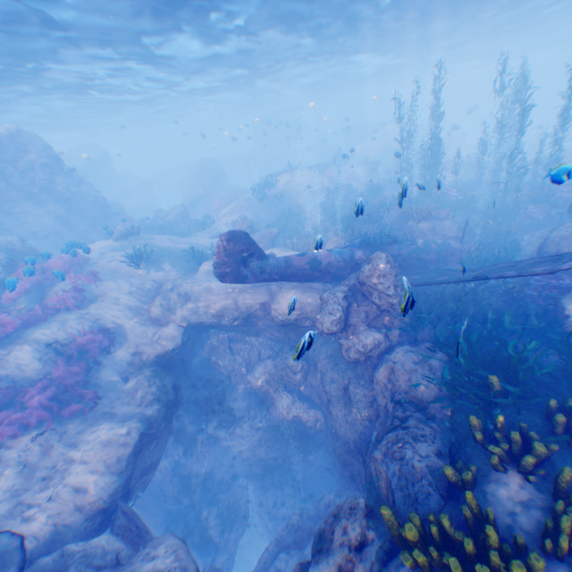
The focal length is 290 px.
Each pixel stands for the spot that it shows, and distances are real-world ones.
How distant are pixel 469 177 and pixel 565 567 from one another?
2763 cm

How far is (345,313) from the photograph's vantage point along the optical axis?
956 cm

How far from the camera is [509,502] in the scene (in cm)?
436

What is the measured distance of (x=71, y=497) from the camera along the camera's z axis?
7.10 m

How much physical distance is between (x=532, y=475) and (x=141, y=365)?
11983 millimetres

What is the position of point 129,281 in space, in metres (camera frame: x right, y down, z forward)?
(-7.93, -0.25, 14.46)

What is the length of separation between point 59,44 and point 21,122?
2371 centimetres

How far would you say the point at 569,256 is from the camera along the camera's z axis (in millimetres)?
7207

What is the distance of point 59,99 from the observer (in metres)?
25.4

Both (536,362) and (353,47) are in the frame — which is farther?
(353,47)

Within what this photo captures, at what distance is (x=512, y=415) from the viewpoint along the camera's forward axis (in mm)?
5691

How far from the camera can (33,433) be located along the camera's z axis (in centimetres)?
821

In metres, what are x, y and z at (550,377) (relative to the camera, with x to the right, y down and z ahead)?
(6.10, 2.11, 6.59)

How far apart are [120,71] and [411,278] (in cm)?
2524

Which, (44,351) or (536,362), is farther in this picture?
(44,351)

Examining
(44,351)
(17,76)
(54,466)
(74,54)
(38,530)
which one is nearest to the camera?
(38,530)

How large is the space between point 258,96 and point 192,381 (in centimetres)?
4320

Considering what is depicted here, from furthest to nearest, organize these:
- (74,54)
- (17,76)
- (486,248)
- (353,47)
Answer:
(353,47) → (17,76) → (74,54) → (486,248)

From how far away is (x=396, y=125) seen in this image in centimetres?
4684

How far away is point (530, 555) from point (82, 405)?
36.3ft

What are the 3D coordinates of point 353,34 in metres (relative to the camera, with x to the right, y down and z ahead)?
(5.32, -19.83, 22.55)

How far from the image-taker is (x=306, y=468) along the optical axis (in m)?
14.5

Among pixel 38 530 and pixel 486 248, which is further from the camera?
pixel 486 248
